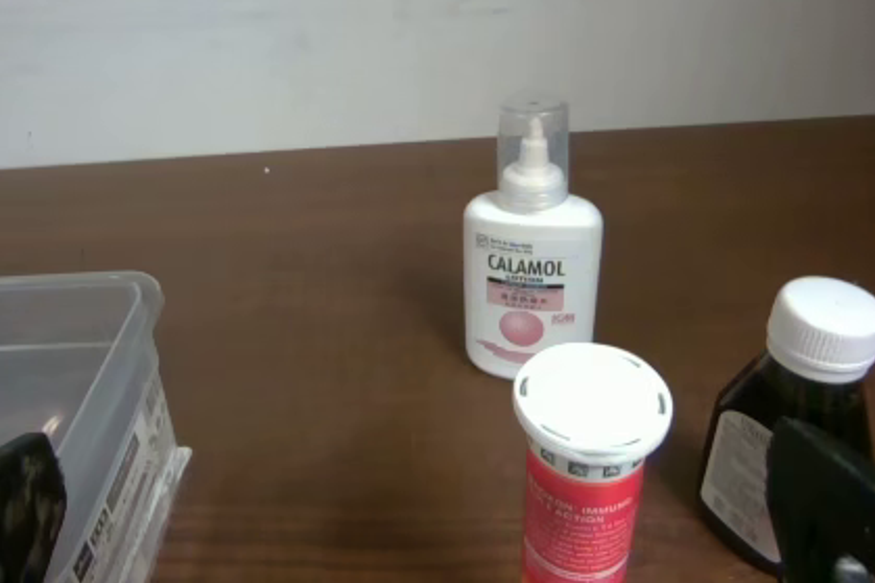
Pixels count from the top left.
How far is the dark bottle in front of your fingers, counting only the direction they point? Around 4.0in
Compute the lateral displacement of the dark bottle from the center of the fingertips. Right 5.1in
